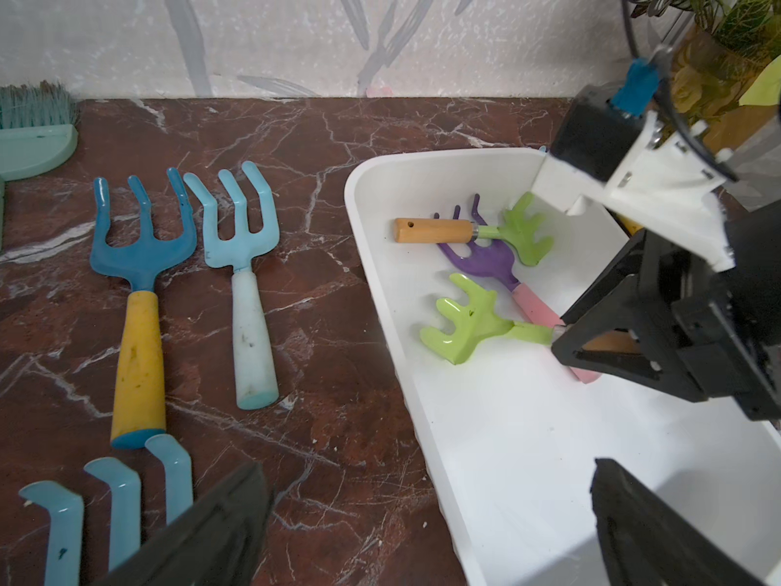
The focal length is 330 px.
### depth relative to the camera, the yellow handle located at <138, 422> vs the pink handle located at <538, 312>: farther or closer?
Closer

### Say right or left: which way should the pink handle located at <538, 312> move to be centred horizontally in this photo?
Left

### To land on the pink handle located at <538, 312>, should the yellow handle located at <138, 422> move up or down on screen?
Up

### Look at the yellow handle located at <138, 422>: is the pink handle located at <538, 312> to its left or its right in the photo?
Right

